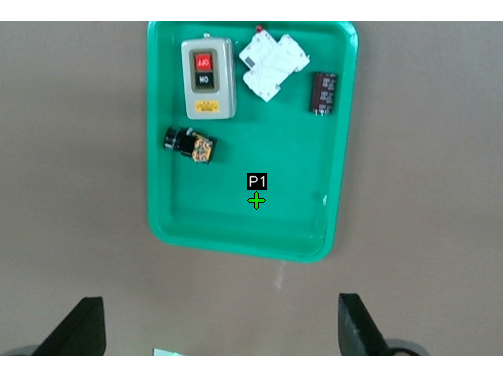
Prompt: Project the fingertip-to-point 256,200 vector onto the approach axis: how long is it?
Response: Point 256,200: 40.2 cm.

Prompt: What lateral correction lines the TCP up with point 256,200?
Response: Roughly 2.0 cm to the right for point 256,200.

